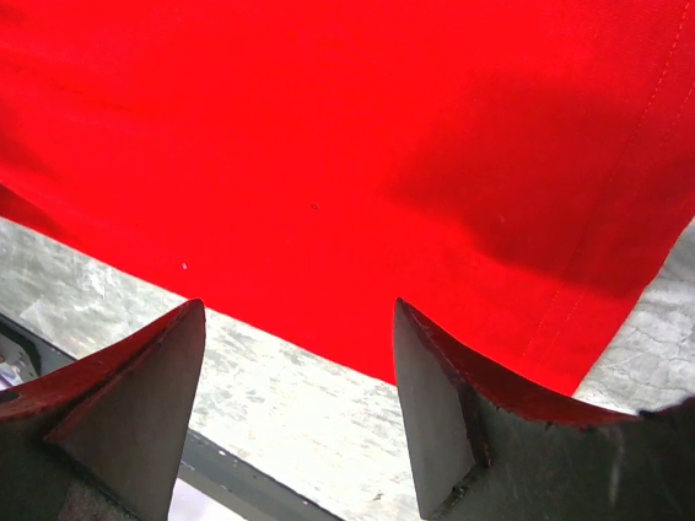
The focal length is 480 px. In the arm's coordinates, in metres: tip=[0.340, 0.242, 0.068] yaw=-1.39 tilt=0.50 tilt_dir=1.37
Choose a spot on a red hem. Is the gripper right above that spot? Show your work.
Red hem: pixel (609, 192)
Where the gripper would land: (362, 222)
Gap right in the image ≈ 0.074 m
Gap up in the image ≈ 0.034 m
Image right, in the arm's axes = (cos(yaw), sin(yaw)) = (cos(-1.39), sin(-1.39)) = (0.180, -0.984)
Image up, in the arm's axes = (-sin(yaw), cos(yaw)) = (0.984, 0.180)
Move = gap right * image right + gap up * image up = 0.074 * (0.180, -0.984) + 0.034 * (0.984, 0.180) = (0.047, -0.067) m
Target = tip + move = (0.340, 0.242) + (0.047, -0.067) = (0.387, 0.175) m
Length of the move = sqrt(0.047^2 + (-0.067)^2) = 0.082 m
Lined up (within 0.02 m)? 0.082 >= 0.02, so no
